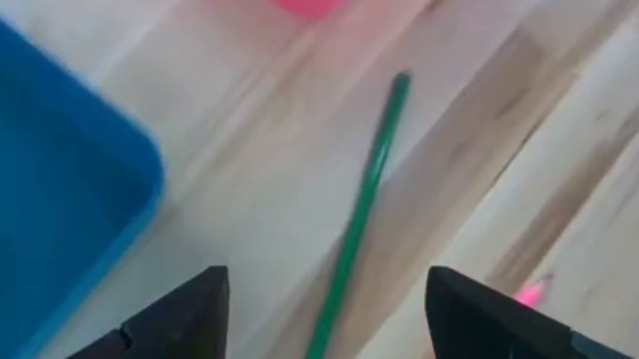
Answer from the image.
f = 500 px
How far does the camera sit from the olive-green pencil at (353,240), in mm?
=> That's 242mm.
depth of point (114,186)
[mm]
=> 227mm or so.
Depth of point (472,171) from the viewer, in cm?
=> About 26.1cm.
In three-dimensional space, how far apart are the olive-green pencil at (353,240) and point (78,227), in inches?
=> Just about 5.1in.
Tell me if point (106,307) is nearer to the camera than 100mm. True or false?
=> false
